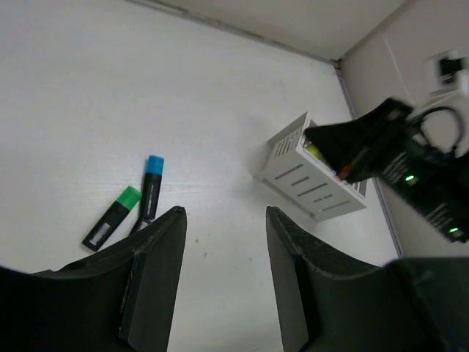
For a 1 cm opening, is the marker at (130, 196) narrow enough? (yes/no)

no

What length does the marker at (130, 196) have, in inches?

4.0 in

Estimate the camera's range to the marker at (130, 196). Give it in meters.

0.426 m

